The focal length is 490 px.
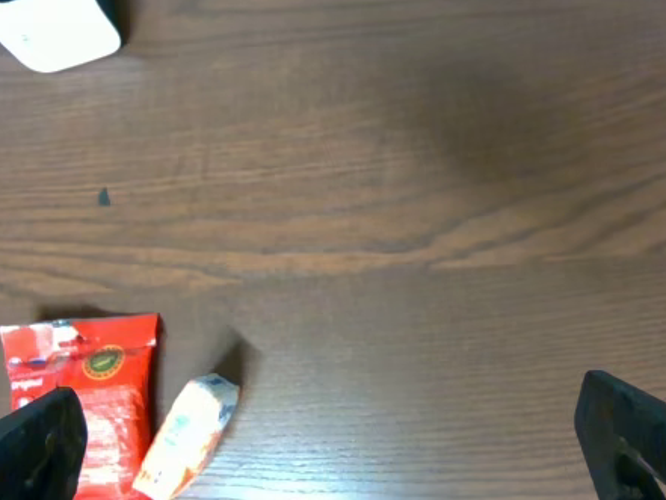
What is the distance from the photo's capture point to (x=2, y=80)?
16.87 inches

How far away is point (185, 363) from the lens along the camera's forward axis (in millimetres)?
360

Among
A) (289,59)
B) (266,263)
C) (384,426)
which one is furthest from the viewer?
(289,59)

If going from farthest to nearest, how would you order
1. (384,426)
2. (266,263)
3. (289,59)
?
(289,59)
(266,263)
(384,426)

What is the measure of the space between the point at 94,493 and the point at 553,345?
0.320 metres

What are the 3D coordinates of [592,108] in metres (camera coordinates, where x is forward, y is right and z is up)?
(0.358, 0.189, 0.103)

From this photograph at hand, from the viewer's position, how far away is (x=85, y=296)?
1.247 ft

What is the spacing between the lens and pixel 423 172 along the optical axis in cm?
36.5

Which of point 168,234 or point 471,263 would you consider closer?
point 471,263

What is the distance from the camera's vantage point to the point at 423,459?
0.329 m

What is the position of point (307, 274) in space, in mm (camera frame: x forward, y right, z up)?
(361, -19, -18)

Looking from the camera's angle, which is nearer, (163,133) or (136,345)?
(136,345)

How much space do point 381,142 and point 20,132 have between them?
1.028ft

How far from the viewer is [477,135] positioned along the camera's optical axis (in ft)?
1.198

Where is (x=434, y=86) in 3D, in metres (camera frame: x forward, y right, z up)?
(0.376, 0.078, 0.125)

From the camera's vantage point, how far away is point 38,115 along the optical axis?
1.367ft

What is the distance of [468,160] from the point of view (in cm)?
36.2

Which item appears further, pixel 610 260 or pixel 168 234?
pixel 168 234

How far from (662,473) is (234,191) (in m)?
0.341

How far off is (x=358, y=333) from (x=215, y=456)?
0.135 meters

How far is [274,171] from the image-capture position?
380 millimetres

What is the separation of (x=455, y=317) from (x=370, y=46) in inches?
8.72

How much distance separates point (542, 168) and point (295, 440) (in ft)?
0.855
